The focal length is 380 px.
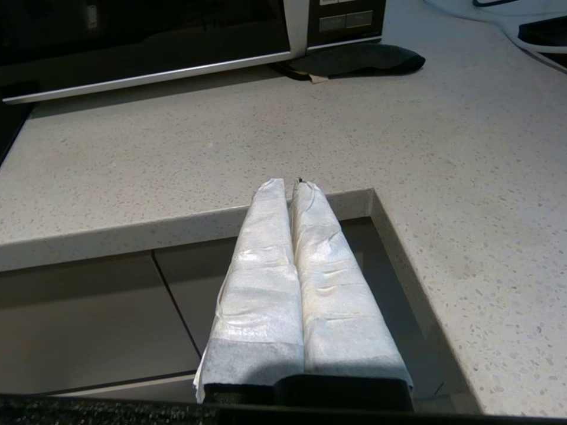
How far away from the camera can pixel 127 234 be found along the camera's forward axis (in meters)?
0.33

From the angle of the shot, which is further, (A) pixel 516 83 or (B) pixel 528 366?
(A) pixel 516 83

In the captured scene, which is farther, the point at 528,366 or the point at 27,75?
the point at 27,75

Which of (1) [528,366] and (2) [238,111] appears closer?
(1) [528,366]

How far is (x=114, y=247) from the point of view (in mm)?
337

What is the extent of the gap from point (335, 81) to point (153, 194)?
272 millimetres

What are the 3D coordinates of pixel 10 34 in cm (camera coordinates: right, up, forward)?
(-29.8, 19.5, 38.6)

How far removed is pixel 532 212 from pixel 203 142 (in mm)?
311

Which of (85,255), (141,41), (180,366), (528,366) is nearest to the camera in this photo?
(528,366)

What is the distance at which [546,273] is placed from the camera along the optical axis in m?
0.29

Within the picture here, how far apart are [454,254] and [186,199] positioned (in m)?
0.23

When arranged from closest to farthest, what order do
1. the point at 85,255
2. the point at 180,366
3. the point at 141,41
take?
the point at 85,255
the point at 141,41
the point at 180,366

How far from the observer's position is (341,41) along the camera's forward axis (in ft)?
1.60

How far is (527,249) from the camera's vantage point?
300 mm

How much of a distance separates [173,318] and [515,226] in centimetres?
37.8

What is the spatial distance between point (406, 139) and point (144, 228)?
0.888ft

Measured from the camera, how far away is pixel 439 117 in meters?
0.42

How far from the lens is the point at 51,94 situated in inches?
16.99

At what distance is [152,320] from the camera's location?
465mm

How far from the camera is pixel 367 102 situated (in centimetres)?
44.6

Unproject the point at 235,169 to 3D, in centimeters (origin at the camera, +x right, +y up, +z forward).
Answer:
(-4.9, 4.3, 37.5)

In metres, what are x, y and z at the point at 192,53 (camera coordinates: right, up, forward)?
(-0.110, 0.191, 0.447)

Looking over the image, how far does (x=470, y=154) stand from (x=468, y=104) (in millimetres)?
88
